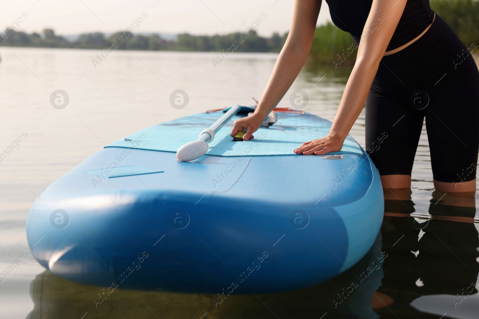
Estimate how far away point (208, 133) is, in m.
1.51
